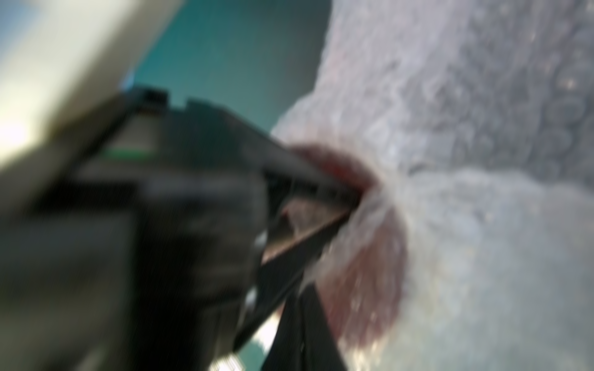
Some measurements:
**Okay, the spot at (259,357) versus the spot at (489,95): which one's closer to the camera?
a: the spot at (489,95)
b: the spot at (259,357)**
a

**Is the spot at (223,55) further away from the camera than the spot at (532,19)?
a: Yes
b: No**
a

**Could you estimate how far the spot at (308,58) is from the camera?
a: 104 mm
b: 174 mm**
b

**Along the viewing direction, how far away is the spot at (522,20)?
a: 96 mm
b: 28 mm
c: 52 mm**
a

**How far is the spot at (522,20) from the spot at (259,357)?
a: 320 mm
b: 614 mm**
a

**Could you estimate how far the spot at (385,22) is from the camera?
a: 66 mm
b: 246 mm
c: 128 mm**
c

